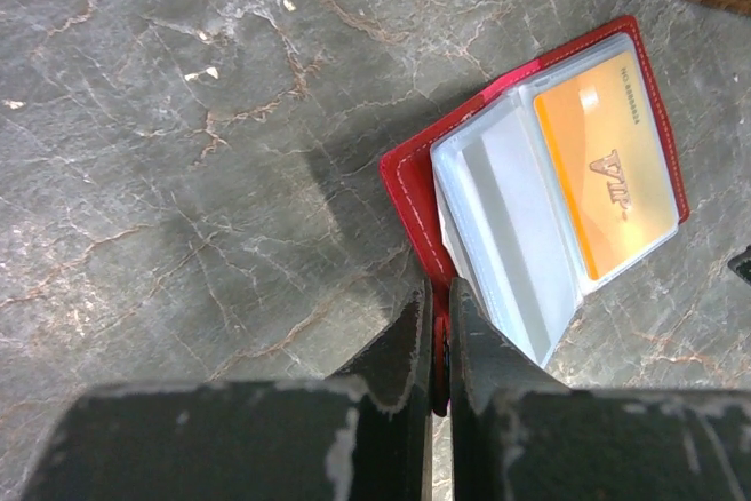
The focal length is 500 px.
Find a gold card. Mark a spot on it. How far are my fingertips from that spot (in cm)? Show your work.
Where the fingertips would meet: at (442, 290), depth ≈ 14.9 cm
Gold card: at (593, 114), depth ≈ 20.1 cm
Forward = object depth - fingertip depth = 20.1 - 14.9 = 5.2 cm
Right of the fingertips ≈ 6.1 cm
Down from the fingertips ≈ -6.5 cm
Total distance = √(forward² + right² + down²) = √(5.2² + 6.1² + (-6.5)²) = 10.3 cm
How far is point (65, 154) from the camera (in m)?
0.129
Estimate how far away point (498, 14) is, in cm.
18.8
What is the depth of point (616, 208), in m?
0.213
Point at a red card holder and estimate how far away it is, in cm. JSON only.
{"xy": [406, 174], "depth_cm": 14.0}
